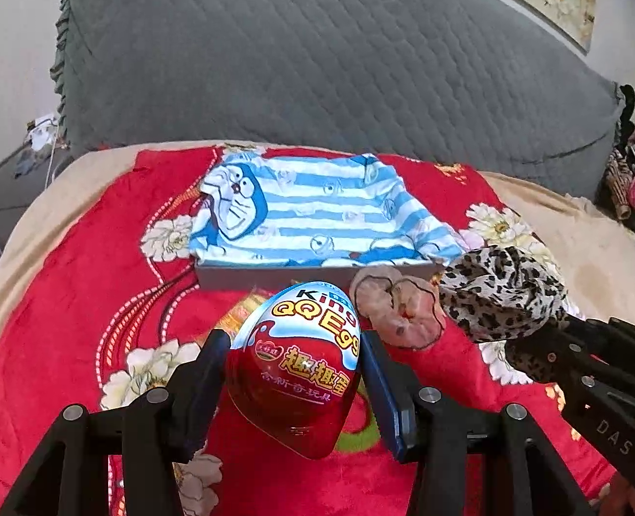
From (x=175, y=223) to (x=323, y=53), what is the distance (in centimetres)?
54.0

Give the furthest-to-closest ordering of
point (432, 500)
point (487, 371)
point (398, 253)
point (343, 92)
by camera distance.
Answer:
1. point (343, 92)
2. point (398, 253)
3. point (487, 371)
4. point (432, 500)

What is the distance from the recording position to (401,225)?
1.496 feet

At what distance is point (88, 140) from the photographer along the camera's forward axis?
597 millimetres

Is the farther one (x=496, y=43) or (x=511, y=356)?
(x=496, y=43)

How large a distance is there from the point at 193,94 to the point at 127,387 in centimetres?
65.7

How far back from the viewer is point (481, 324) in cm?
13.5

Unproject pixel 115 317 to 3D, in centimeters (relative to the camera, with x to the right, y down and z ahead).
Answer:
(-21.8, 6.5, 27.1)

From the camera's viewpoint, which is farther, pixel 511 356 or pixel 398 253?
pixel 398 253

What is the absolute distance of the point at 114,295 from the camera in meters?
0.295

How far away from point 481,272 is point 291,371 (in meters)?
0.113

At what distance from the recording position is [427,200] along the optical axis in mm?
548

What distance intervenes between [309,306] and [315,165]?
1.448 ft

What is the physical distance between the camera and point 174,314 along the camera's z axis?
30.4cm

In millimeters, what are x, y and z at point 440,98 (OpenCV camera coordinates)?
(348, -438, 705)

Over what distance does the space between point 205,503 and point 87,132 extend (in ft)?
2.822

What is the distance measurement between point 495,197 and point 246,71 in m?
0.644

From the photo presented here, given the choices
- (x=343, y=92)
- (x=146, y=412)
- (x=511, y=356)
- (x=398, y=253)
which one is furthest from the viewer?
(x=343, y=92)

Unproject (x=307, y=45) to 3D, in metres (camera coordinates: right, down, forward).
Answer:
(-0.015, -0.508, 0.593)

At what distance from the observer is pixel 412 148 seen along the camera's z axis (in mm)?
779

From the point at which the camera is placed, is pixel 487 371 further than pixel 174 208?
No

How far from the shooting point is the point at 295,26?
562mm

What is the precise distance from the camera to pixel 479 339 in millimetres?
141
